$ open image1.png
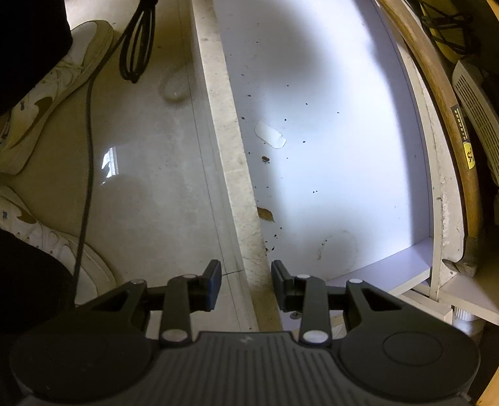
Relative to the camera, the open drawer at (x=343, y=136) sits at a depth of 32.3 cm.
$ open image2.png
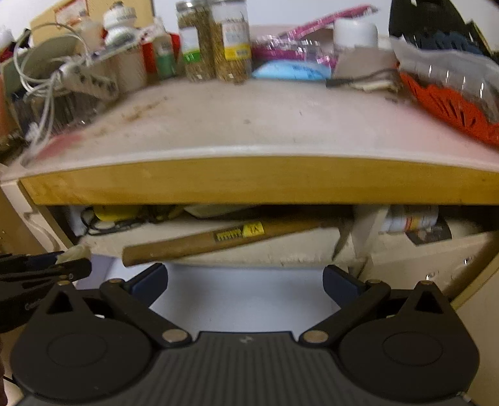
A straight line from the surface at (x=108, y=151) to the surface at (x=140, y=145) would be 3.7 cm long.
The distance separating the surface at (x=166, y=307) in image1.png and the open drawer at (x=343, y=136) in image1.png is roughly 32.9 cm.
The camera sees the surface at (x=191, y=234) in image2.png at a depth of 35.3 cm.
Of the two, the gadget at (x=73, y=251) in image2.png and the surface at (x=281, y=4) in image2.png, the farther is the surface at (x=281, y=4) in image2.png.
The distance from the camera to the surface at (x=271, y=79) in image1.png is 29.7 cm.
